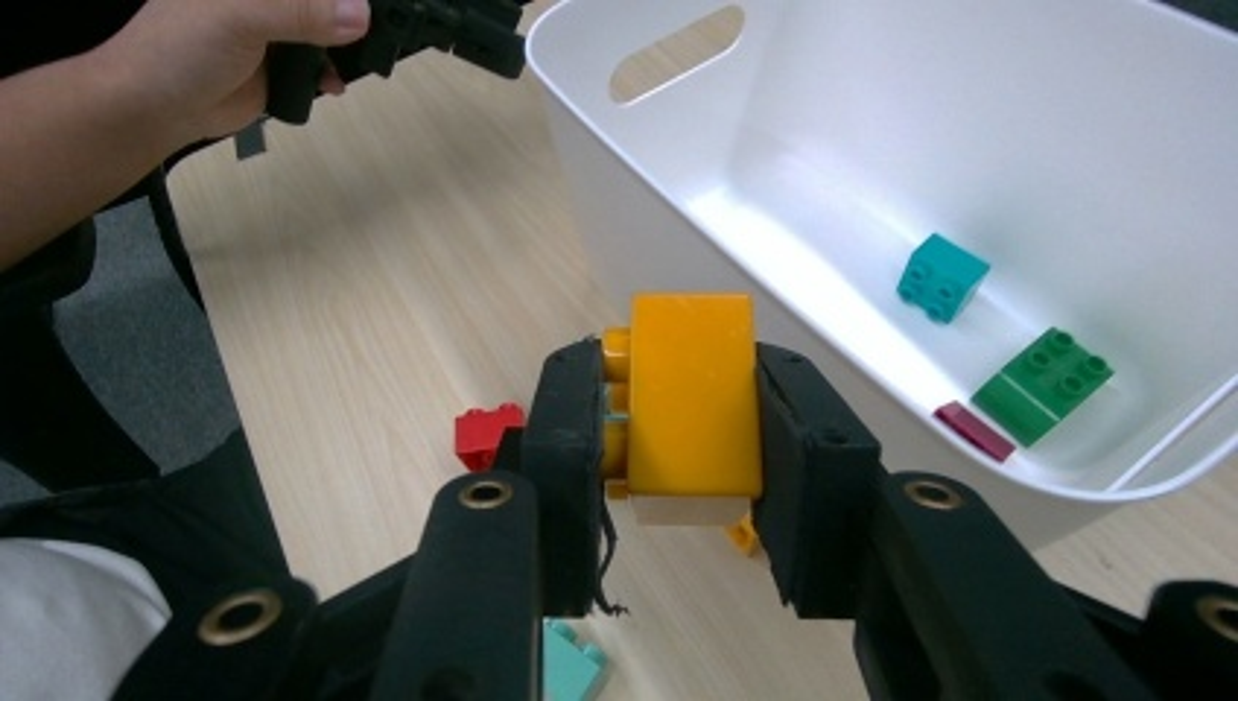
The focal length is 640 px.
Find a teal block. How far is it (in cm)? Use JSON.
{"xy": [944, 273], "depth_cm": 30.1}
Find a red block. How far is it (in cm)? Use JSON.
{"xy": [483, 424], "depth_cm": 29.1}
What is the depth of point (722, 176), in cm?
38.4
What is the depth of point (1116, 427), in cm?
27.8
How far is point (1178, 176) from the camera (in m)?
0.236
